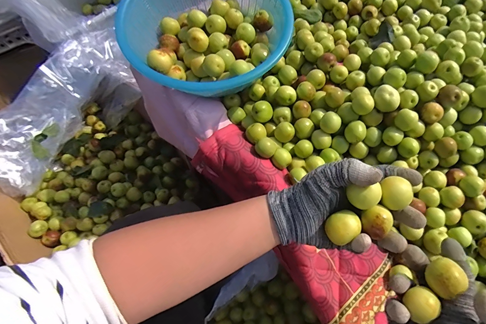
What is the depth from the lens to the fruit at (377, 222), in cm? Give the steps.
Opposite edges: (377, 205), (377, 240)
Actual size parallel to the image plane ≈ 3.6 cm
Apparent size = 240 − 205 = 35 px
Focal length ≈ 280 px
Depth = focal length × actual size ÷ apparent size = 280 × 3.6 ÷ 35 = 28.8 cm
